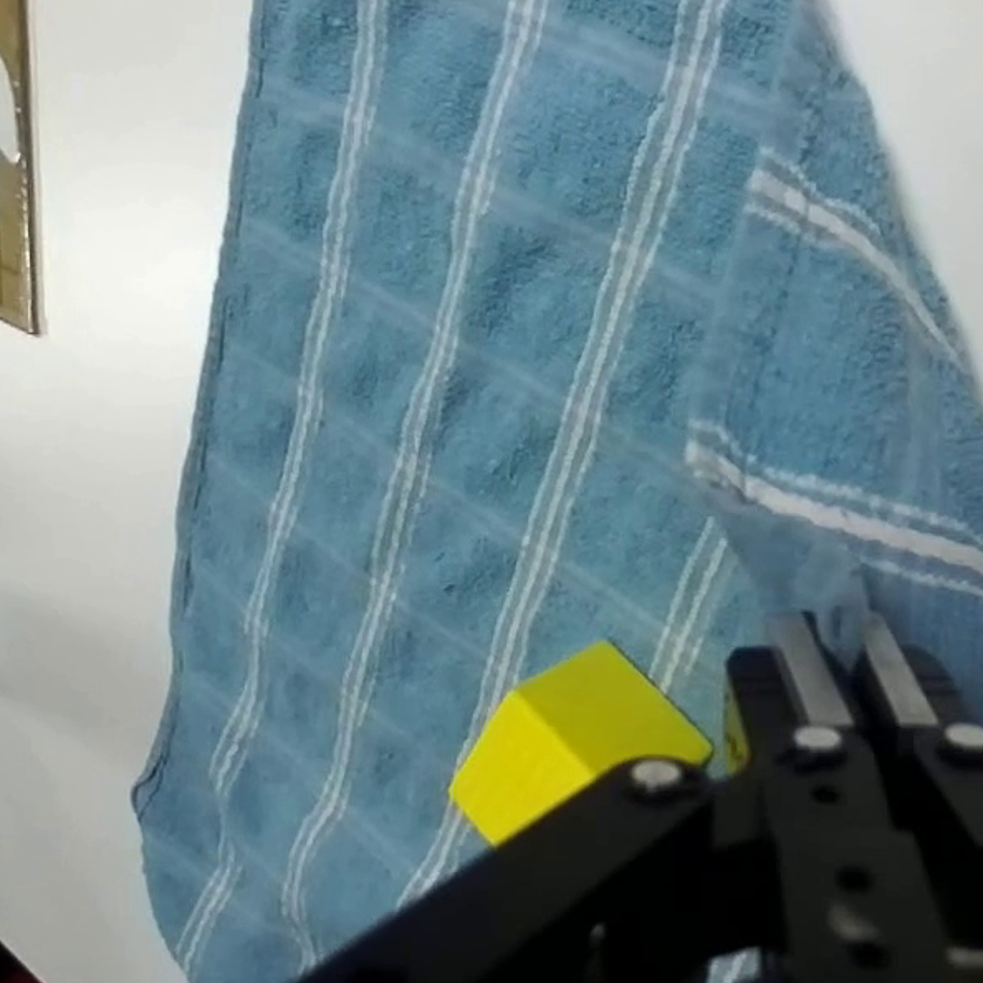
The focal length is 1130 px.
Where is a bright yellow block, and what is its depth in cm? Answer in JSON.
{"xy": [581, 717], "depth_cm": 32.2}
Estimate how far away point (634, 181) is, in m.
0.312
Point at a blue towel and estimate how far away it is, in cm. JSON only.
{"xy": [589, 411], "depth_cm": 34.0}
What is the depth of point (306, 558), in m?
0.435
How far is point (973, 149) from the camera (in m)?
0.259
